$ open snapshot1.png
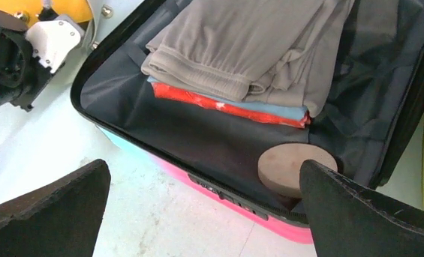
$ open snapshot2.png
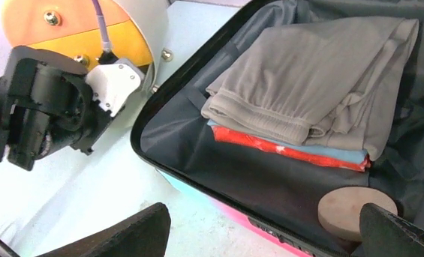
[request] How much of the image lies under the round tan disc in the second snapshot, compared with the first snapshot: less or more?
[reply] less
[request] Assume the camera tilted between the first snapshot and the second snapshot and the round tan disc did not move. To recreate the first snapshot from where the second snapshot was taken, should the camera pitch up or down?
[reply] down
